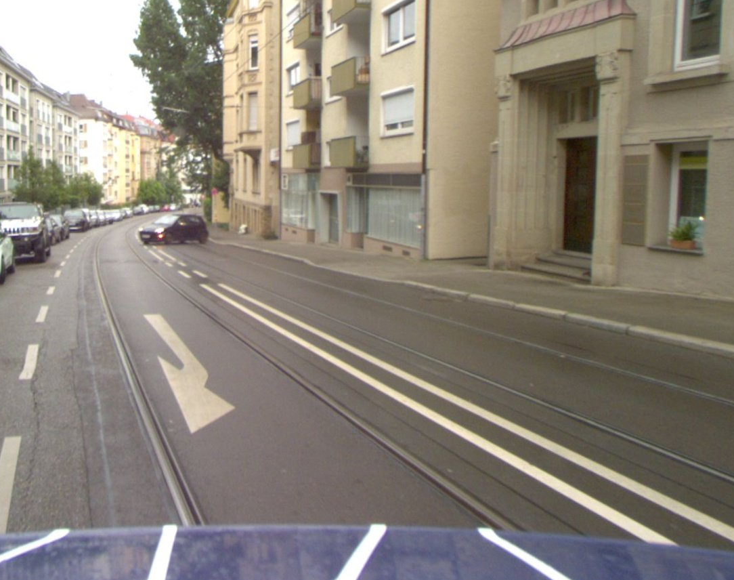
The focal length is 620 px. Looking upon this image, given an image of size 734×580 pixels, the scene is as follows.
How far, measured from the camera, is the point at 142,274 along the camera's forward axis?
15236 millimetres

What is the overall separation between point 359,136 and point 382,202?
358 centimetres

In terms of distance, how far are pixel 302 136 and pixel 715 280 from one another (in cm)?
1945

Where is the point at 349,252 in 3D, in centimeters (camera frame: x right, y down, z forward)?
(-82, -134, 2271)

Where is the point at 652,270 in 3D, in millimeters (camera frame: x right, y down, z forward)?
(4391, -418, 12207)

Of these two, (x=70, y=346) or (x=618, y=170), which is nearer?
(x=70, y=346)

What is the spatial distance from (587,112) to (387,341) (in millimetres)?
8178

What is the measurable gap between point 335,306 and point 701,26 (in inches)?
314

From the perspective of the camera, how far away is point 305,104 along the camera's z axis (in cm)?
2554

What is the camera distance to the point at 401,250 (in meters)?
19.9

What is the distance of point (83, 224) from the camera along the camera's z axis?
4234 cm

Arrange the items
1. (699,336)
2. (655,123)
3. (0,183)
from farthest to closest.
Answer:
(0,183)
(655,123)
(699,336)

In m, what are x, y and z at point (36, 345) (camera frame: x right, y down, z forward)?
(-4.08, 0.77, 7.05)

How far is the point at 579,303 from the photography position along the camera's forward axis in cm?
1147

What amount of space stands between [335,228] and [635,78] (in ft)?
50.0

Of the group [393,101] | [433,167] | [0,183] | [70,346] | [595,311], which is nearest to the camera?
[70,346]

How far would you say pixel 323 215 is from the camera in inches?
1016

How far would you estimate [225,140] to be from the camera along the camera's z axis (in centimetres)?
4669

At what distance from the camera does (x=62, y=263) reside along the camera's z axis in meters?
17.4

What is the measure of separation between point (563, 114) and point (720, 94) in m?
3.85

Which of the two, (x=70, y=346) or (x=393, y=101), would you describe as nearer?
(x=70, y=346)

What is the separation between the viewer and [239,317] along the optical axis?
9463 mm

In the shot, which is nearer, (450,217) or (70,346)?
(70,346)
